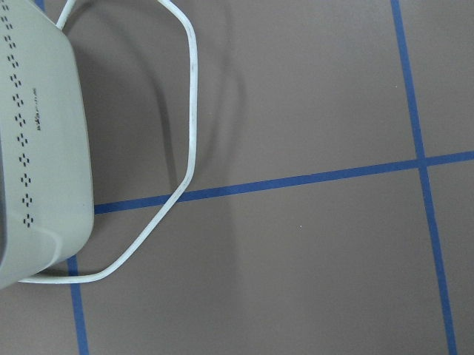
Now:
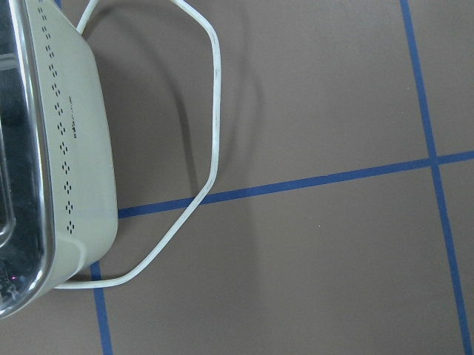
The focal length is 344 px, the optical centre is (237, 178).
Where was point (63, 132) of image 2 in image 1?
[22, 124]
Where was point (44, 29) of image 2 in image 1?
[3, 19]
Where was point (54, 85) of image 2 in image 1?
[13, 76]
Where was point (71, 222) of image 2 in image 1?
[29, 216]
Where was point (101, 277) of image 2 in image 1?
[78, 273]
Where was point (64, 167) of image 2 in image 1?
[21, 159]
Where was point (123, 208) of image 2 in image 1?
[101, 204]
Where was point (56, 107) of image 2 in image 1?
[15, 98]
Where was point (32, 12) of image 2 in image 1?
out of view
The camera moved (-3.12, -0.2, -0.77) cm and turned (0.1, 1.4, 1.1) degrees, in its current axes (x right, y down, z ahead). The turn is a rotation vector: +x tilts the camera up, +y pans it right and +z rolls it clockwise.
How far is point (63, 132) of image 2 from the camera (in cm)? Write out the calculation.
In image 1: (22, 124)
Lens distortion: small
With the camera's turn undone = (22, 124) rotated by (-0.1, -1.4, -1.1) degrees = (9, 128)
Parallax in x = 9 - 63 = -54 px
Pixels from centre = 9 - 237 = -228 px
Depth = (focal length × move right - pixels from centre × move ahead) / parallax = (344 × (-3.12) - (-228) × (-0.77)) / (-54) = (-1073.28 - 175.56) / (-54) = -1248.84 / (-54) = 23.1 cm
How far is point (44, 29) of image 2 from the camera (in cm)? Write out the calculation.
In image 1: (3, 19)
Lens distortion: small
With the camera's turn undone = (3, 19) rotated by (-0.1, -1.4, -1.1) degrees = (-12, 22)
Parallax in x = -12 - 44 = -56 px
Pixels from centre = -12 - 237 = -249 px
Depth = (focal length × move right - pixels from centre × move ahead) / parallax = (344 × (-3.12) - (-249) × (-0.77)) / (-56) = (-1073.28 - 191.73) / (-56) = -1265.01 / (-56) = 22.6 cm
